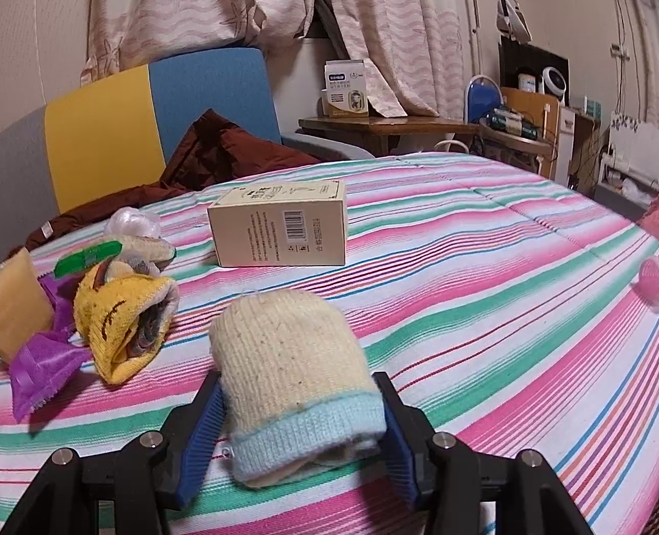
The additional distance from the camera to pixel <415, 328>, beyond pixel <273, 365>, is 6.2 cm.
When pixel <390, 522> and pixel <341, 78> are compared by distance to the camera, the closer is pixel <390, 522>.
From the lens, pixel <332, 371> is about 9.1 cm away.
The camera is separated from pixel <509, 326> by 15.2 cm.
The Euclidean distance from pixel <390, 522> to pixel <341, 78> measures 122.3 cm.
